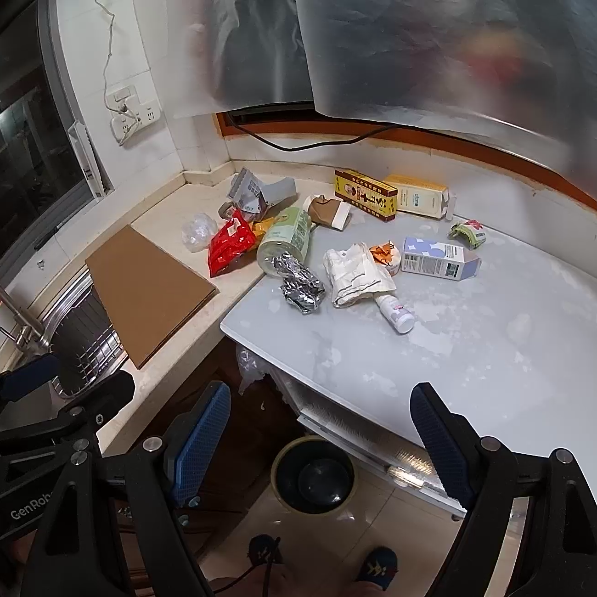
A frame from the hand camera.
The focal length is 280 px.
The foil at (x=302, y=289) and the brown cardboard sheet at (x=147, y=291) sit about 28.8 cm from each other.
